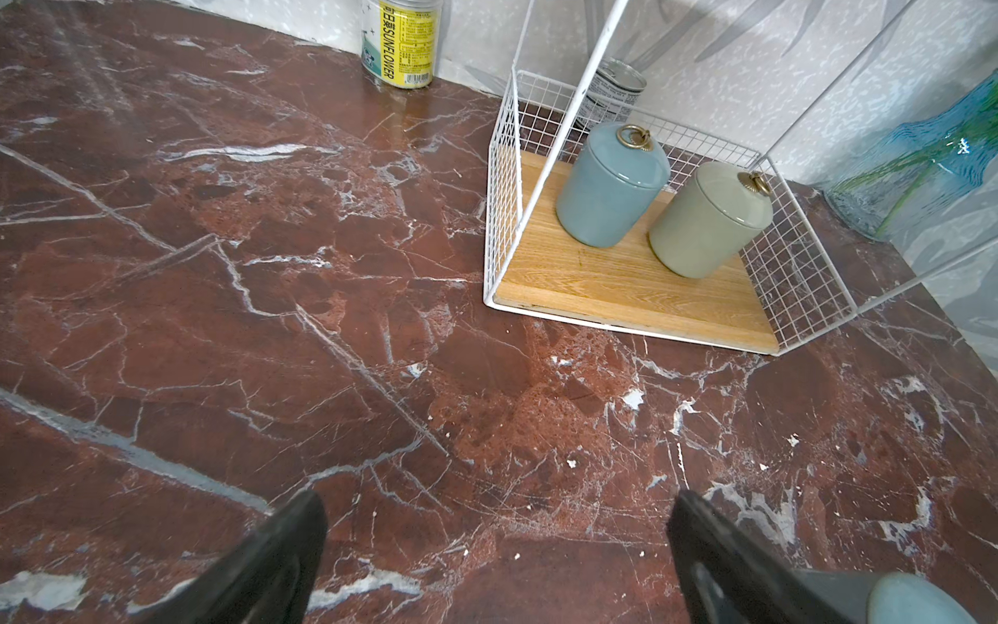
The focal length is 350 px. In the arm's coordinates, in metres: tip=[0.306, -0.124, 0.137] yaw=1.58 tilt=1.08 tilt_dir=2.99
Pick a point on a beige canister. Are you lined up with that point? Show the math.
Beige canister: at (719, 211)
Spot straight below the gripper: (433, 536)
Offset right in the picture ≈ 0.204 m
Offset up in the picture ≈ 0.213 m
Picture right, in the arm's axes = (cos(yaw), sin(yaw)) = (cos(1.58), sin(1.58)) = (-0.009, 1.000)
Picture up, in the arm's axes = (-sin(yaw), cos(yaw)) = (-1.000, -0.009)
Move = offset right × picture right + offset up × picture up = 0.204 × (-0.009, 1.000) + 0.213 × (-1.000, -0.009) = (-0.215, 0.202) m
Goal = tip + move = (0.306, -0.124) + (-0.215, 0.202) = (0.091, 0.078) m
Length of the move = √((-0.215)² + 0.202²) = 0.295 m
Lined up (within 0.02 m)? 0.295 ≥ 0.02, so no
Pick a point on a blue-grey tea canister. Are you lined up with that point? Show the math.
Blue-grey tea canister: at (618, 178)
Spot straight below the gripper: (433, 536)
Offset right in the picture ≈ 0.111 m
Offset up in the picture ≈ 0.220 m
Picture right, in the arm's axes = (cos(yaw), sin(yaw)) = (cos(1.58), sin(1.58)) = (-0.009, 1.000)
Picture up, in the arm's axes = (-sin(yaw), cos(yaw)) = (-1.000, -0.009)
Move = offset right × picture right + offset up × picture up = 0.111 × (-0.009, 1.000) + 0.220 × (-1.000, -0.009) = (-0.221, 0.109) m
Goal = tip + move = (0.306, -0.124) + (-0.221, 0.109) = (0.085, -0.015) m
Length of the move = √((-0.221)² + 0.109²) = 0.246 m
Lined up (within 0.02 m)? 0.246 ≥ 0.02, so no
